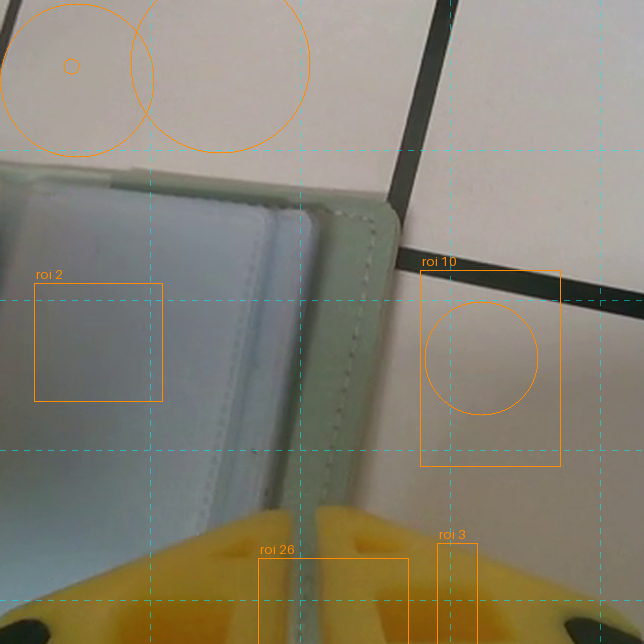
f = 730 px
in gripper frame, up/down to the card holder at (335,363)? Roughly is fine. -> Up: 5 millimeters
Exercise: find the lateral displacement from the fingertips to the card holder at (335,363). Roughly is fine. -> Right: 6 millimeters
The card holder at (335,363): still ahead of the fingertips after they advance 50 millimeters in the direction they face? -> No
